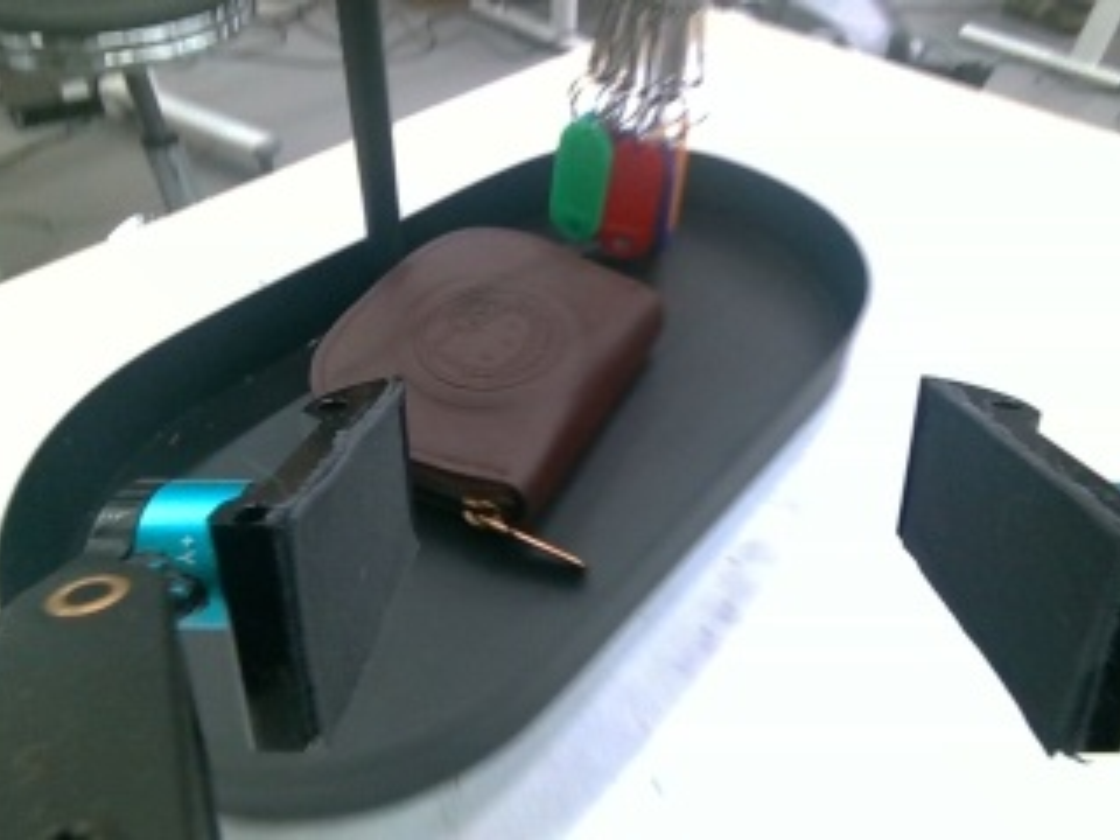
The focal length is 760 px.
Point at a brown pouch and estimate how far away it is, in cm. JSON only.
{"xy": [512, 327], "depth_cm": 24.1}
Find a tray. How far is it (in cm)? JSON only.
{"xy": [502, 624], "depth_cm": 20.1}
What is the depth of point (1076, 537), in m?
0.075
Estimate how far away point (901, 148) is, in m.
0.410
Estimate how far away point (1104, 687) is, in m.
0.073
